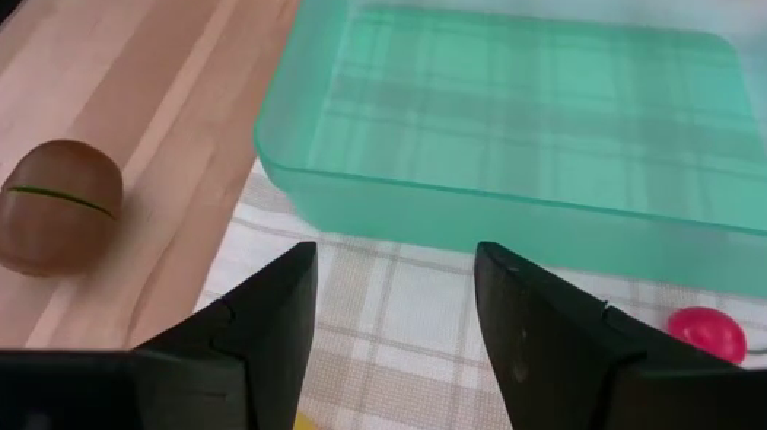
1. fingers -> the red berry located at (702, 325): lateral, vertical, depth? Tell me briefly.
The fingertips need to go 0.137 m right, 0.067 m down and 0.067 m forward.
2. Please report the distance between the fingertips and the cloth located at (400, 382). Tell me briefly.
Around 0.110 m to the cloth located at (400, 382).
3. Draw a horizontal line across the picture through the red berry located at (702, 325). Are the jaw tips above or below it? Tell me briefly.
The jaw tips appear above the red berry located at (702, 325) in the picture.
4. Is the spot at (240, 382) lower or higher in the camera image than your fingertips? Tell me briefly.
The spot at (240, 382) is lower in the camera image.
